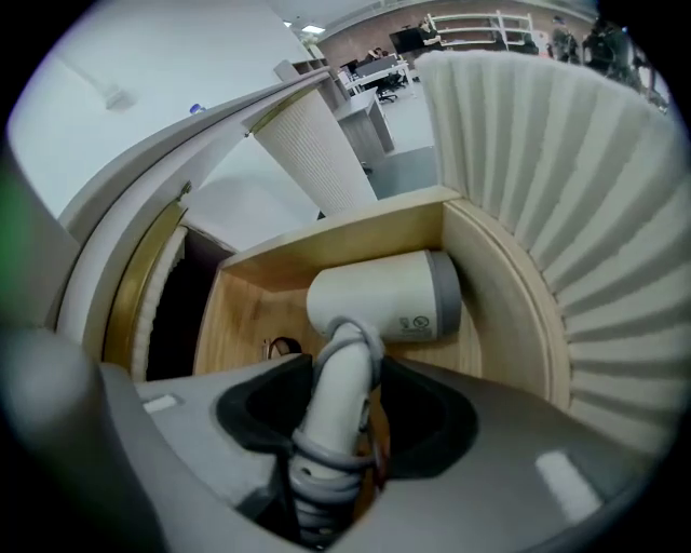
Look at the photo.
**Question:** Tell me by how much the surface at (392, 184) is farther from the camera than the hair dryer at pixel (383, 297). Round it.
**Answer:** approx. 37 in

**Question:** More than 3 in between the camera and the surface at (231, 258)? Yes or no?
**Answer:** yes

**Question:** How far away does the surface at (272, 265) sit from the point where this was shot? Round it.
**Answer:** approx. 7 in

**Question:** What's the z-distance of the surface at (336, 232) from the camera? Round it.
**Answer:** approx. 4 in

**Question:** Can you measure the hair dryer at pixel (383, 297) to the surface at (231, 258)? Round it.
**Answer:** approx. 8 in

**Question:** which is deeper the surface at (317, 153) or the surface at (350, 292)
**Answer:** the surface at (317, 153)

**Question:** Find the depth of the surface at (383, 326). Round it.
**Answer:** approx. 4 in

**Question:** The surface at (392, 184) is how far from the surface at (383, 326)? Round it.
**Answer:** approx. 47 in

